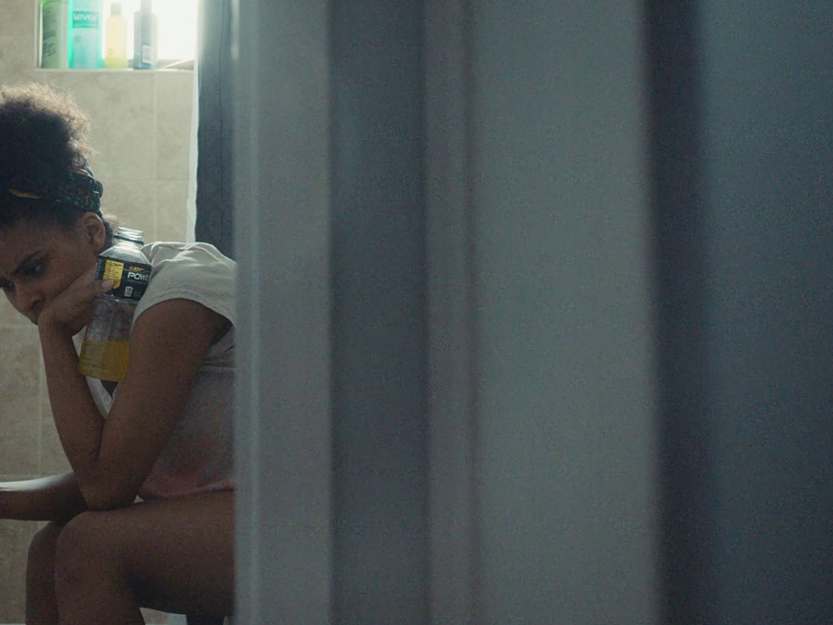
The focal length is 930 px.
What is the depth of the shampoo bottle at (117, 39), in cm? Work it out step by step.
Opposite edges: (116, 2), (116, 69)
Physical size: about 16.5 cm
Size in the image = 69 - 2 = 67 px
Depth = focal length * physical size / size in the image = 930 * 16.5 / 67 = 229.0 cm
